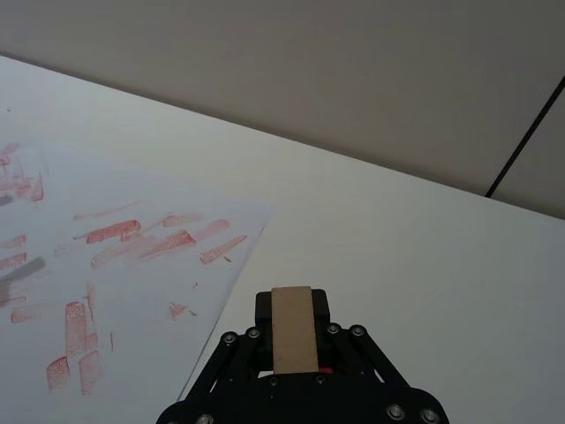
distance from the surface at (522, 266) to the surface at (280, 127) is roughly 24.6 cm
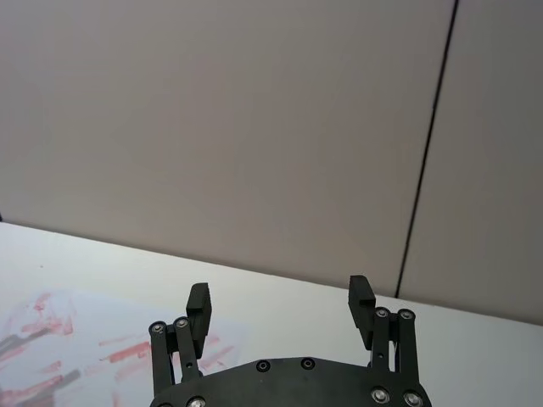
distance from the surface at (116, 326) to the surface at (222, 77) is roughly 31.8 cm
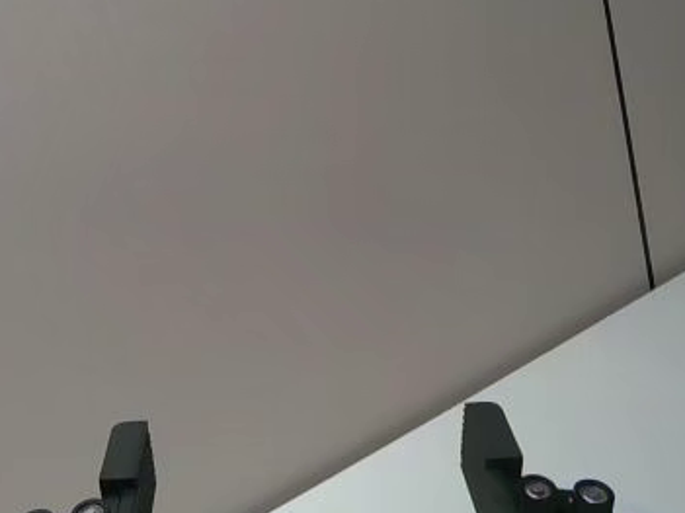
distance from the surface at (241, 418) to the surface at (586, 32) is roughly 30.7 cm
